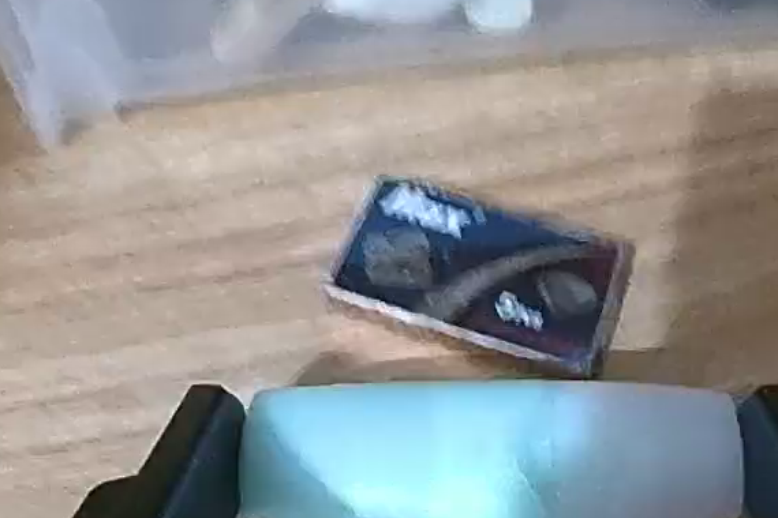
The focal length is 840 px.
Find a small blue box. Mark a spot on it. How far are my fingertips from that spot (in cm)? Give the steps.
Where the fingertips would meet: pixel (491, 402), depth: about 13.1 cm
Small blue box: pixel (482, 293), depth: about 14.3 cm
Ahead = object depth - fingertip depth = 14.3 - 13.1 = 1.2 cm
Right of the fingertips: about -0.1 cm
Down from the fingertips: about -1.6 cm
Distance = sqrt(ahead^2 + right^2 + down^2) = sqrt(1.2^2 + (-0.1)^2 + (-1.6)^2) = 2.0 cm
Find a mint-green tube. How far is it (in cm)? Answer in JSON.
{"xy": [489, 480], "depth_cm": 10.7}
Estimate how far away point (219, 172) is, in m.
0.165
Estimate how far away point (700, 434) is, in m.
0.113
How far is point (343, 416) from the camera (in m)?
0.111
